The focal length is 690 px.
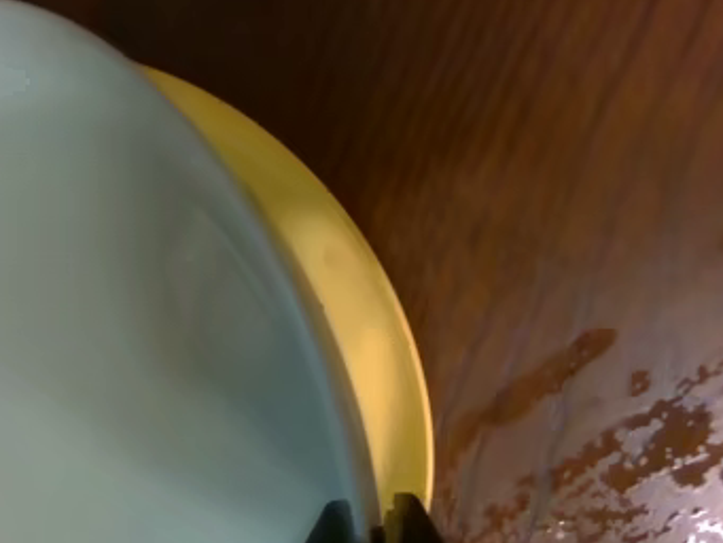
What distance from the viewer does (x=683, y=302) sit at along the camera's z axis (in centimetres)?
15.3

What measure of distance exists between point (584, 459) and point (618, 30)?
98mm

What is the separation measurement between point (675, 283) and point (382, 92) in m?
0.08

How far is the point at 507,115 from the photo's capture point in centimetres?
15.4

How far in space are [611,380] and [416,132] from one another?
7.3 centimetres

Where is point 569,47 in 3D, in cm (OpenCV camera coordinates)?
(4.4, -4.7, 14.8)

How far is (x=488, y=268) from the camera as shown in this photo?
0.16 m

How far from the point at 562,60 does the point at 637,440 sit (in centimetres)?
8.8

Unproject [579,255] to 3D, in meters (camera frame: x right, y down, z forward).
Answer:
(0.049, -0.003, 0.156)

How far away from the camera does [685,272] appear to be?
151 mm

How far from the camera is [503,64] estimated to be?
152 millimetres

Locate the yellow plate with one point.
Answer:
(372, 346)

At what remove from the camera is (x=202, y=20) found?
0.546 ft

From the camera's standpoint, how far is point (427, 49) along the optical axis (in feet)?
0.51

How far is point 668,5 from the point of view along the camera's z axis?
0.467 ft
